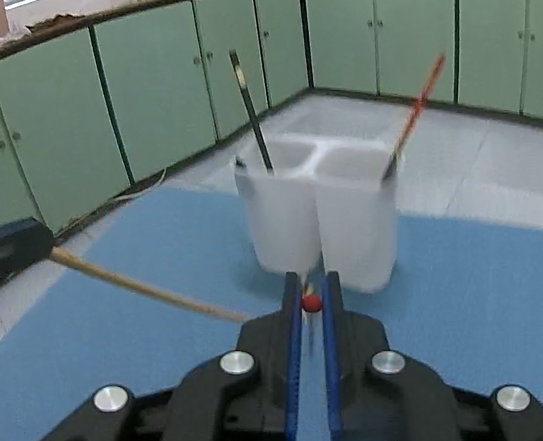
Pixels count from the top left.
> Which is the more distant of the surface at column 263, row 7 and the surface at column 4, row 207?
The surface at column 263, row 7
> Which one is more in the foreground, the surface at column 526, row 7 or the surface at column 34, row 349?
The surface at column 34, row 349
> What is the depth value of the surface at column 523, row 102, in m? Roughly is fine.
Roughly 1.7 metres
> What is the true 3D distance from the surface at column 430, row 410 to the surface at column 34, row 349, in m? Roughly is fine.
Roughly 0.4 metres
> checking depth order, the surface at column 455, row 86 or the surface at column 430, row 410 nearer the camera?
The surface at column 430, row 410
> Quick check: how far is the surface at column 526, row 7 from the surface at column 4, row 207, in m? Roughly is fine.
Roughly 2.3 metres
